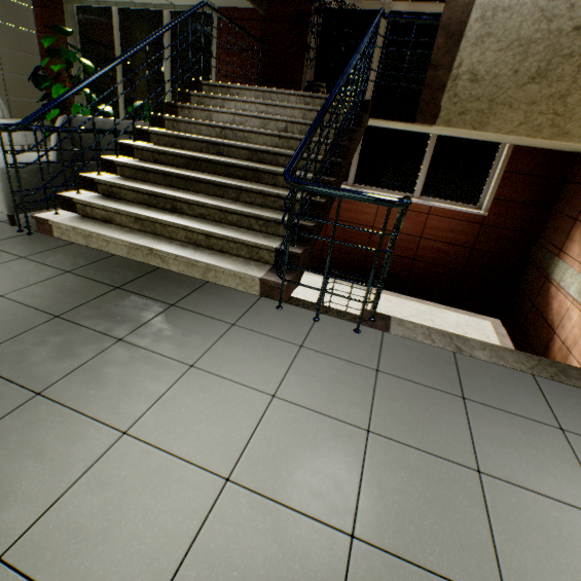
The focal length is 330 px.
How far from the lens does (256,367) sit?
1.93 m

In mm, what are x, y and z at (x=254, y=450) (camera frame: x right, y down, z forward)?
(-158, 696, 1446)

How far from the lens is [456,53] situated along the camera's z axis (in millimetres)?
3096

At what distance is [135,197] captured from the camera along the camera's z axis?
137 inches

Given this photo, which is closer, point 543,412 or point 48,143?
point 543,412

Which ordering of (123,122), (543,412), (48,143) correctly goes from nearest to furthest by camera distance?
1. (543,412)
2. (123,122)
3. (48,143)

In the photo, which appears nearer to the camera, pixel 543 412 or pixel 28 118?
pixel 543 412

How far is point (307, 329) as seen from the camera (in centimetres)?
238

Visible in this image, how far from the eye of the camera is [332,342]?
2.27 meters

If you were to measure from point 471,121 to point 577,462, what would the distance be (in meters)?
3.67

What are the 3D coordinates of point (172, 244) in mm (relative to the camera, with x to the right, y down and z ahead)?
(-1101, -431, 3029)

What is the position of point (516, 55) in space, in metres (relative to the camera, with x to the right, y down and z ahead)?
(2.04, -2.12, 2.95)

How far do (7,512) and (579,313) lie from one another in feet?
19.3

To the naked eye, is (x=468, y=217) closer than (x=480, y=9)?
No

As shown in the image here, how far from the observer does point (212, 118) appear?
4.34m

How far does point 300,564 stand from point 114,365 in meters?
1.30

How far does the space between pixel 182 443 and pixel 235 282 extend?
60.0 inches

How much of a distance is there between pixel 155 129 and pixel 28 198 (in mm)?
1742

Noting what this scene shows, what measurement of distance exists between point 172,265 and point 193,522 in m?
2.16

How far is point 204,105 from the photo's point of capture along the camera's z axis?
15.1 ft

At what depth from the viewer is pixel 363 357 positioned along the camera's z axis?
2171 millimetres

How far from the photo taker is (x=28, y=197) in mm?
3353

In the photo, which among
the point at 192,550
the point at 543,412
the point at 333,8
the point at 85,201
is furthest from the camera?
the point at 333,8
